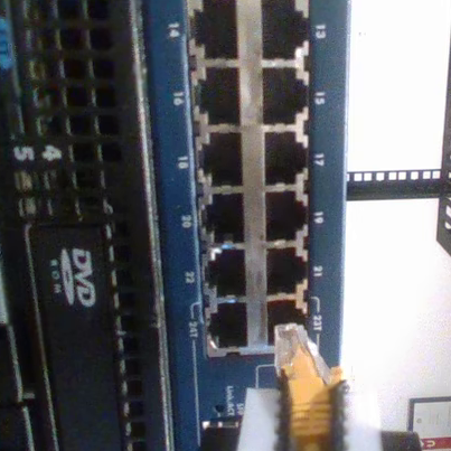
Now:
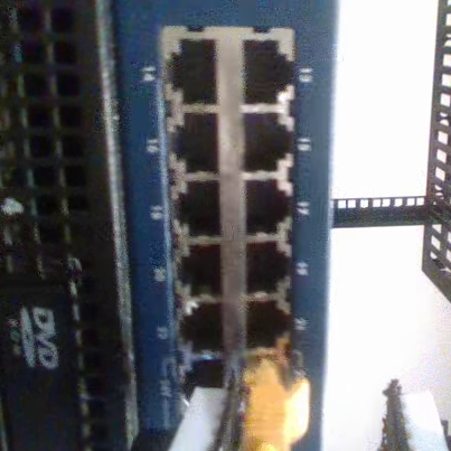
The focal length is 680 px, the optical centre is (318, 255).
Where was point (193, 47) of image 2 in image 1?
[214, 4]
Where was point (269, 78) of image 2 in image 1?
[285, 35]
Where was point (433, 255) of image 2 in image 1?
[448, 225]
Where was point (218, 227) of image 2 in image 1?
[240, 177]
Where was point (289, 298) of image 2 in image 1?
[306, 246]
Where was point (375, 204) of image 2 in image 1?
[391, 177]
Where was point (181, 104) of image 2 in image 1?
[204, 59]
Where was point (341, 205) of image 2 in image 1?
[357, 178]
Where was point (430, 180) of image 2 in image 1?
[445, 151]
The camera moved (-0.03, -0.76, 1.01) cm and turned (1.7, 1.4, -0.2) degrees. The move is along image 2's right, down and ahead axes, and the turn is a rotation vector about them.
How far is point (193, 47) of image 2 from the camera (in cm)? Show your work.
Same point in image 1: (214, 4)
Lens distortion: small
With the camera's turn undone = (214, 4) rotated by (-1.7, -1.4, 0.2) degrees = (199, 25)
Parallax in y = 25 - 47 = -22 px
Pixels from centre = 25 - 255 = -230 px
Depth = (focal length * move down - pixels from centre * move ahead) / parallax = (680 * (-0.76) - (-230) * 1.01) / (-22) = (-516.8 - (-232.3)) / (-22) = -284.5 / (-22) = 12.9 cm
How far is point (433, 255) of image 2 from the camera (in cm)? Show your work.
Same point in image 1: (448, 225)
Lens distortion: small
With the camera's turn undone = (448, 225) rotated by (-1.7, -1.4, 0.2) degrees = (431, 246)
Parallax in y = 246 - 255 = -9 px, too small to triangulate
Depth: about 59.8 cm
